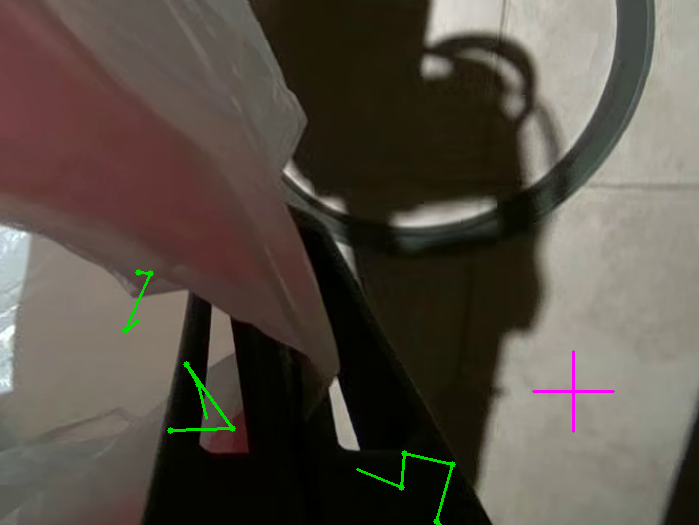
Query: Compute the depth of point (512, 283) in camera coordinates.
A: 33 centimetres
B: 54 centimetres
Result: B
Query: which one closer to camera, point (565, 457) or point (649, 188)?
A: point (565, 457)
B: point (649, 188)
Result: B
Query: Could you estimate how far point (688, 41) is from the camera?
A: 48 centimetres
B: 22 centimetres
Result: A
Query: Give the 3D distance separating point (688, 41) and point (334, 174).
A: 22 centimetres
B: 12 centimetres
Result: A
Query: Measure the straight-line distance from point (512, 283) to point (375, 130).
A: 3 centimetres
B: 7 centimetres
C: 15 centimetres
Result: C
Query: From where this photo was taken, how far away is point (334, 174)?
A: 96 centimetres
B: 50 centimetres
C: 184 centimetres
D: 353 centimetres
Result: B
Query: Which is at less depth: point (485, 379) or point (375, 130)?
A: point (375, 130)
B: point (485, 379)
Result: A
